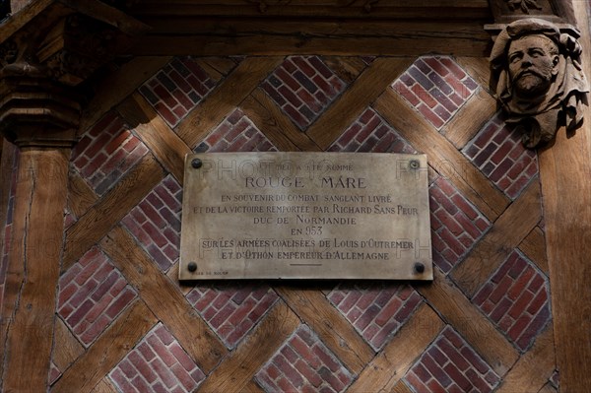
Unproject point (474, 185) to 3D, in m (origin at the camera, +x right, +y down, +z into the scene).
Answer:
(1.04, -0.06, 5.06)

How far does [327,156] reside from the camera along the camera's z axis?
5062mm

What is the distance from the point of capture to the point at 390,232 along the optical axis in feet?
16.0

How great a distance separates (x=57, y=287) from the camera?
16.0 ft

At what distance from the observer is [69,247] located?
4949mm

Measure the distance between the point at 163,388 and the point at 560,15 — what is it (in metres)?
3.25

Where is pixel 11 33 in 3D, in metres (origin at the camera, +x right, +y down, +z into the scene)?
(-1.64, -0.94, 5.02)

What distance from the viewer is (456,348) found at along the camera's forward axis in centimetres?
468

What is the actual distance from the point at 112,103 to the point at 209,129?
63cm

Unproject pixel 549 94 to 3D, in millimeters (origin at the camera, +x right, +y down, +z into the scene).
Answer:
(1491, -602, 5133)

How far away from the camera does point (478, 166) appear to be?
510 cm

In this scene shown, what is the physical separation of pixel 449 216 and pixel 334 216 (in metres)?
0.66

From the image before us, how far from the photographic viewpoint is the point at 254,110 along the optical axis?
523cm

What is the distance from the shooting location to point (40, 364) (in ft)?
15.4

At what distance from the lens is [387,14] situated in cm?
543

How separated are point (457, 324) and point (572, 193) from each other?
1.04 m

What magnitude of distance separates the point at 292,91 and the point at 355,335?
153 centimetres

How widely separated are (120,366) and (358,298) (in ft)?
4.37
